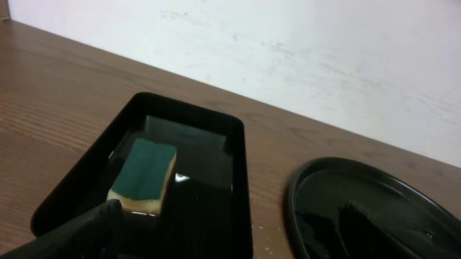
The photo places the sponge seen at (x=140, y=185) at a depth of 25.3 cm.
